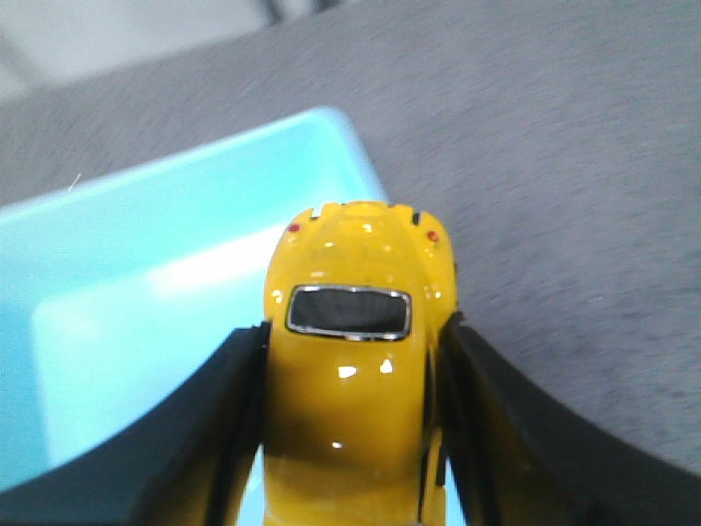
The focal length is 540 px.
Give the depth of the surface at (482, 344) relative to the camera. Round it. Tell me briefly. Depth: 11cm.
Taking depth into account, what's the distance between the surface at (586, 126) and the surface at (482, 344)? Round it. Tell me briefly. 33cm
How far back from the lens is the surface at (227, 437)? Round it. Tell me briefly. 9cm.
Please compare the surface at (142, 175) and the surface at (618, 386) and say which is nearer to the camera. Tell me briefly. That would be the surface at (142, 175).
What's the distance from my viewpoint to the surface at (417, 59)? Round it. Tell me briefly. Estimated at 42cm.
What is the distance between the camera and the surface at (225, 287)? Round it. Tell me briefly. Somewhere near 36cm.
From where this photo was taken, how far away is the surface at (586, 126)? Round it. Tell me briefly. Roughly 39cm.
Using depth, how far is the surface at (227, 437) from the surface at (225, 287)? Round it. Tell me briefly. My estimate is 27cm.
